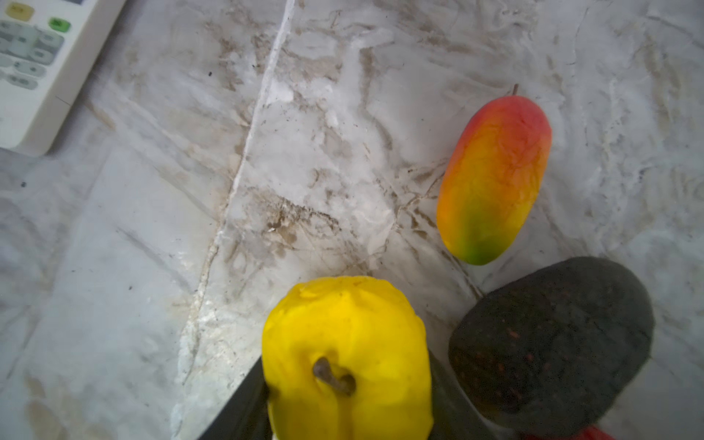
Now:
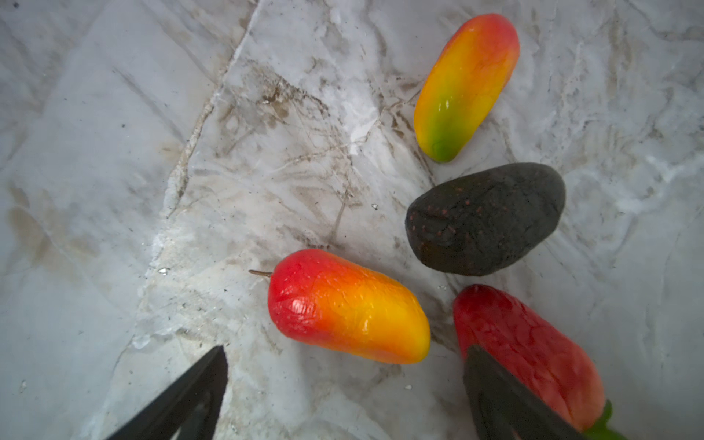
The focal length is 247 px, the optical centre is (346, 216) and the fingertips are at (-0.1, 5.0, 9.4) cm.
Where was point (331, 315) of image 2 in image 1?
out of view
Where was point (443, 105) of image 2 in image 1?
[473, 222]
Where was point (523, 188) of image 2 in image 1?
[599, 322]
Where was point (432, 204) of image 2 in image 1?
[482, 349]
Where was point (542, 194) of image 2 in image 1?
[624, 322]
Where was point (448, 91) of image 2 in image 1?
[476, 206]
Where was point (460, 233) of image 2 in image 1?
[527, 398]
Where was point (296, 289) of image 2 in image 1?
out of view
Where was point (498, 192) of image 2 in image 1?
[568, 339]
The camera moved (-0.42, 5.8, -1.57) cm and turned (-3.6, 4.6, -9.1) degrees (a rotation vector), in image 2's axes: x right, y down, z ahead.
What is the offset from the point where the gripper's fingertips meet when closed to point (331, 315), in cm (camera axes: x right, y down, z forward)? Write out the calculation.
Match in image 1: out of view, so can't triangulate
Depth ≈ 10.9 cm
Right of the camera ≈ -0.7 cm
Down from the camera ≈ 4.1 cm
From the fingertips = (right, down, depth) - fingertips = (-0.7, 4.1, 10.9) - (-0.1, 5.0, 9.4) = (-0.6, -0.9, 1.5) cm
Between the fingers? no
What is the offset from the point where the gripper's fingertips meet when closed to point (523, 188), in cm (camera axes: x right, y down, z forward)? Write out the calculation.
Match in image 1: (599, 322)
Lens distortion: small
Without the rotation = (599, 322) rotated by (3.6, -4.6, 9.1) degrees = (539, 331)
Disparity in y = 331 - 188 = 143 px
Pixels from centre = 331 - 216 = 115 px
Depth = (focal length · move down - pixels from centre · move ahead) / disparity = (247 · 5.8 - 115 · (-1.57)) / 143 = (1432.6 - (-180.55)) / 143 = 1613.15 / 143 = 11.3 cm
Right of the camera = (x - centre x) · depth / focal length = (523 - 346) · 11.3 / 247 = 8.1 cm
Down from the camera = (y - centre y) · depth / focal length = (188 - 216) · 11.3 / 247 = -1.3 cm
From the fingertips = (right, down, depth) - fingertips = (8.1, -1.3, 11.3) - (-0.1, 5.0, 9.4) = (8.2, -6.3, 1.9) cm
Between the fingers? no
